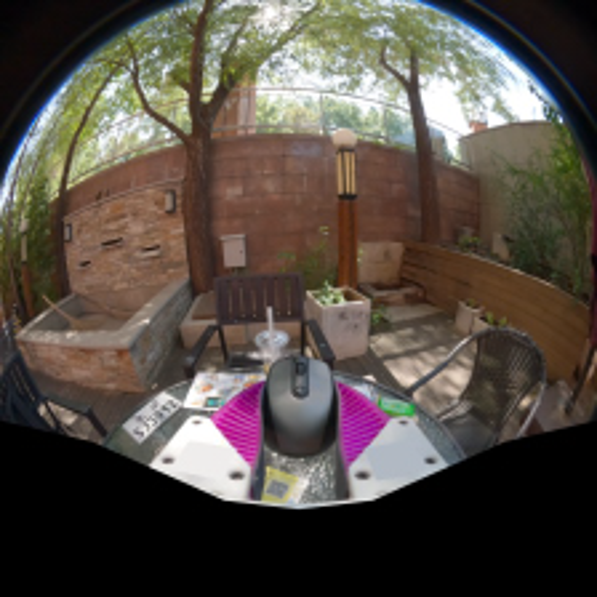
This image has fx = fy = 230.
Checking the spot at x=393, y=382 against the spot at x=467, y=163, the farther from the camera turns out to be the spot at x=467, y=163.
The z-distance from the camera to the spot at x=467, y=243 is 2.75 m.
Relative to the camera, the spot at x=363, y=161 sits at a depth of 3.16 m.
